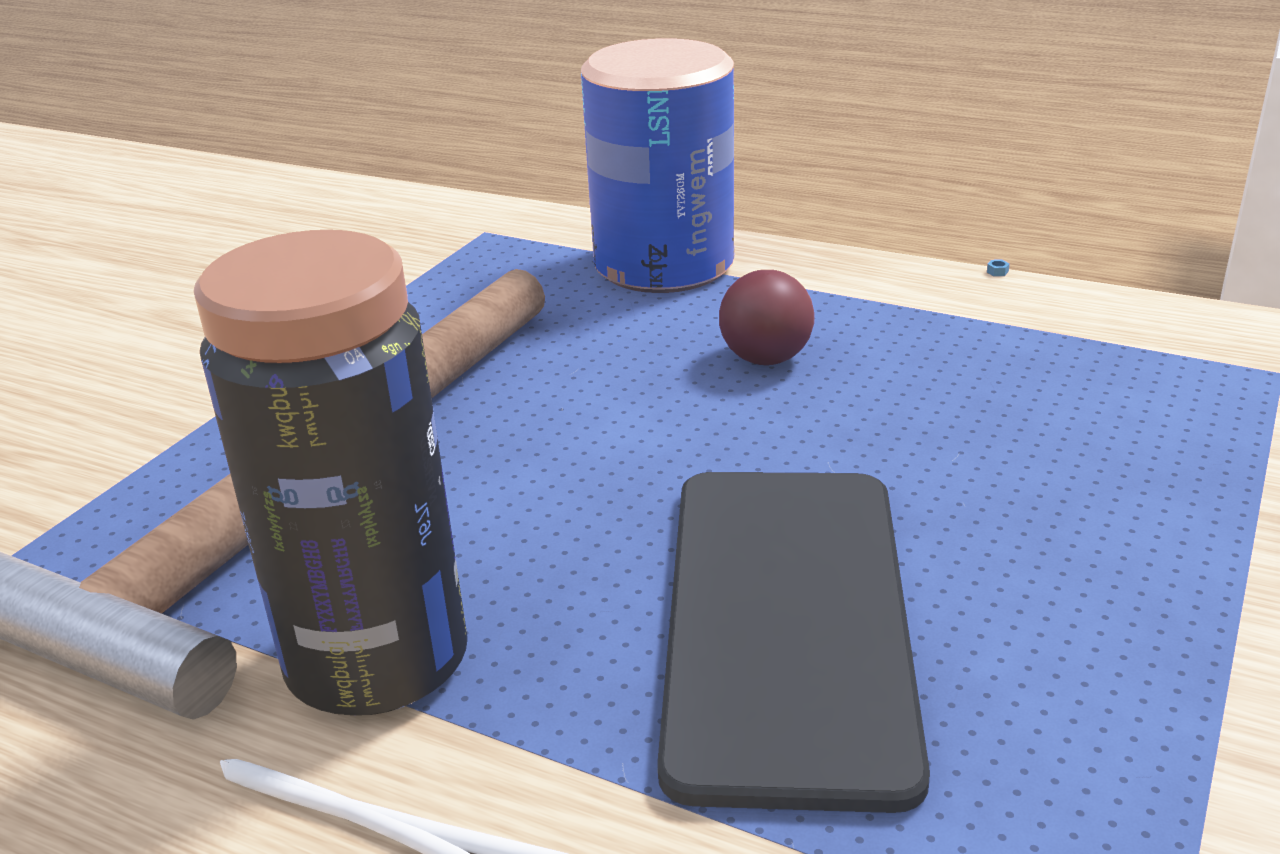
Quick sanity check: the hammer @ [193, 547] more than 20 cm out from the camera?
yes
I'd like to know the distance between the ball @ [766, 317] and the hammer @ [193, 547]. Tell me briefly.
Roughly 25.2 cm in a straight line.
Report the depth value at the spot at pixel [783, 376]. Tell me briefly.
56.8 cm, roughly.
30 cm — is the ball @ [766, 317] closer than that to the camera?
no
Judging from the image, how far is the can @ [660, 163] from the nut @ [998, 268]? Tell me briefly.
My estimate is 18.1 cm.
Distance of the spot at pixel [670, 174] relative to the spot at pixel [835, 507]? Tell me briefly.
Roughly 21.2 cm.
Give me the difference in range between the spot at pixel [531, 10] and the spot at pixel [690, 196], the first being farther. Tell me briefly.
About 356.6 cm further away.
